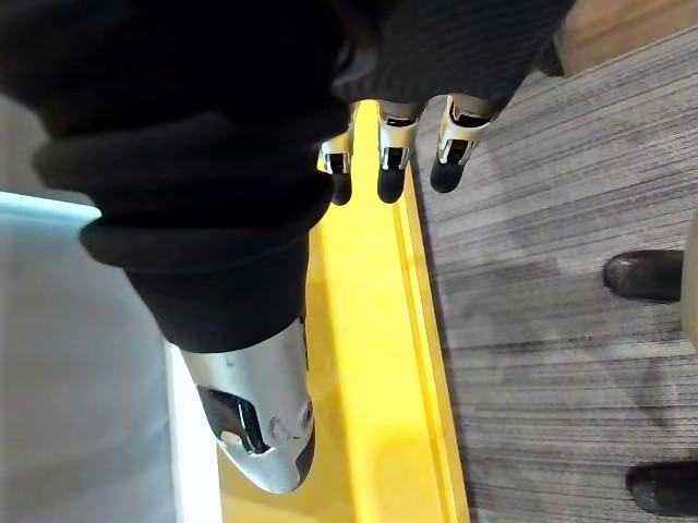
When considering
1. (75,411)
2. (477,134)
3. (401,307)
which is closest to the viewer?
(477,134)

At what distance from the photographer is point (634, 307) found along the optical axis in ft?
1.583

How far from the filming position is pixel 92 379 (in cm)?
76.3

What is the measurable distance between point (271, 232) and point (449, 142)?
0.402 feet

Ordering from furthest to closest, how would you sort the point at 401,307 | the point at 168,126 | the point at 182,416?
the point at 182,416
the point at 401,307
the point at 168,126

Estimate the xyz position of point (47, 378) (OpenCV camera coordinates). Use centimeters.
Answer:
(-61.8, 22.1, 69.5)

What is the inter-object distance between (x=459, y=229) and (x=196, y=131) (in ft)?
2.075

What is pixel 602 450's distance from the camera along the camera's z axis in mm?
488

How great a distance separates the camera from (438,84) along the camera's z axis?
0.237ft

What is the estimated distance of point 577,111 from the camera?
1.759 ft

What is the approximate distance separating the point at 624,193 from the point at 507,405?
37.7 cm

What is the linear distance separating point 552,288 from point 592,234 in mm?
99

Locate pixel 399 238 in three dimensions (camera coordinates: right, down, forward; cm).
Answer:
(8.5, -5.1, 47.4)

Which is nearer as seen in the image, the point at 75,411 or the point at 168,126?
the point at 168,126

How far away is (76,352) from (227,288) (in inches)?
36.26

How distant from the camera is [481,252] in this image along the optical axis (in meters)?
0.600

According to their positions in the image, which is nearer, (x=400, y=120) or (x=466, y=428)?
(x=400, y=120)

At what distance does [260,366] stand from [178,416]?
985mm

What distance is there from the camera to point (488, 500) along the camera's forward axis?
0.559 m

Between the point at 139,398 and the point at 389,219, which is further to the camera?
the point at 139,398

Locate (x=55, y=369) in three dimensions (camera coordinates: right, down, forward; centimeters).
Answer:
(-61.3, 20.7, 70.9)

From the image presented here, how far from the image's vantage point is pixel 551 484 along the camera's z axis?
20.32 inches

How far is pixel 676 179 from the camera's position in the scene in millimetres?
465
